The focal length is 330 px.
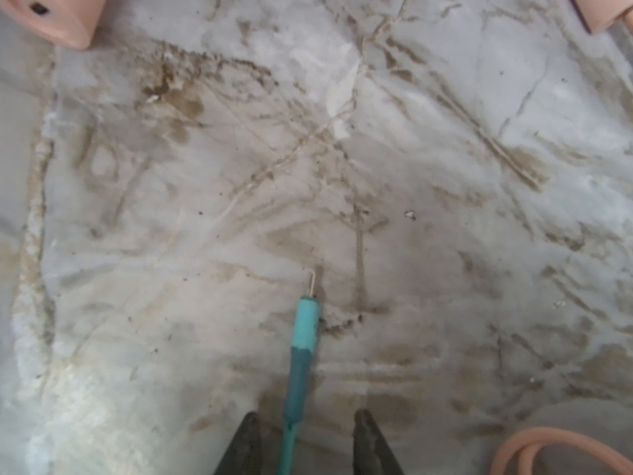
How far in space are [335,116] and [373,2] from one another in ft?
0.151

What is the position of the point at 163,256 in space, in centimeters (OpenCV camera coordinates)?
(-4.6, 0.5, 9.9)

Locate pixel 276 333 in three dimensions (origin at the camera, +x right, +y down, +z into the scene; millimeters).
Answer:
(-13, 27, 102)

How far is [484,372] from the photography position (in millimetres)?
113

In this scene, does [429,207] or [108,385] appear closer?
[108,385]

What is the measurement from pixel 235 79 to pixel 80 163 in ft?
0.175

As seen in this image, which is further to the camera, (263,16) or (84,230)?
(263,16)

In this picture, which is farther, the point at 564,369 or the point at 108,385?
the point at 564,369

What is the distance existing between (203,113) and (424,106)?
7.8 cm

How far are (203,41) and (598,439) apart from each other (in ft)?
0.612

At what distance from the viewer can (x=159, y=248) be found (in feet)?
0.324

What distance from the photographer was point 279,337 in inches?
4.01

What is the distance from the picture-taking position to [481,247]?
120mm

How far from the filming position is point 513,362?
0.381 ft

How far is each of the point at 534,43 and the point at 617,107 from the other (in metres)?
0.044

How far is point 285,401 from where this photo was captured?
0.098m

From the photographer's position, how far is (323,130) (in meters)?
0.114

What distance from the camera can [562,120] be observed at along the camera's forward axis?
135 mm

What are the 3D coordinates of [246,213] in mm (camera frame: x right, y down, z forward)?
(-22, -7, 105)

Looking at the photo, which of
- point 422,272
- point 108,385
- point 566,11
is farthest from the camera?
point 566,11

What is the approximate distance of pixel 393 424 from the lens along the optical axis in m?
0.105

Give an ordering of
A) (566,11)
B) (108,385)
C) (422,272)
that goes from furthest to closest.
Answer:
(566,11) > (422,272) > (108,385)

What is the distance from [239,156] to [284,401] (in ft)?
0.238
